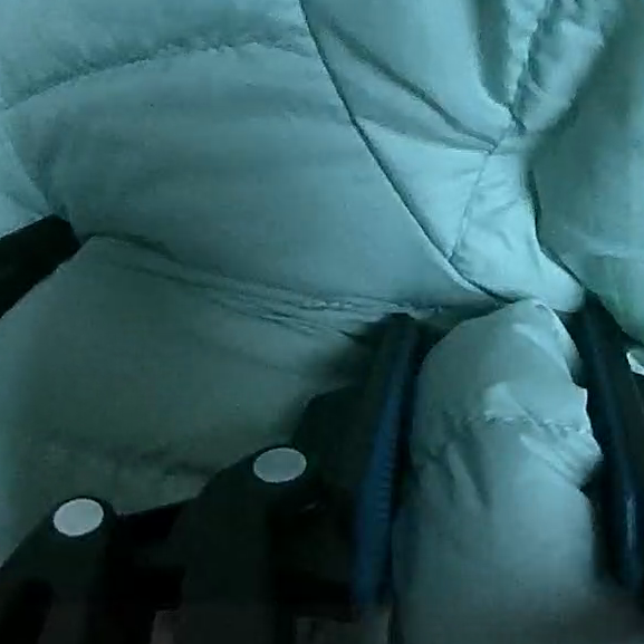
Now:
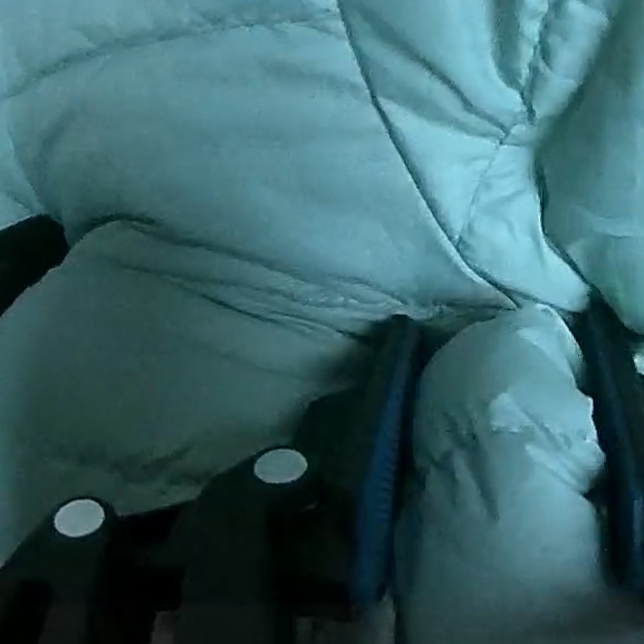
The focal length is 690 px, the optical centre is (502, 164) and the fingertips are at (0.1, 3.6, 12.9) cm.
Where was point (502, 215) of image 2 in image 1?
[495, 227]
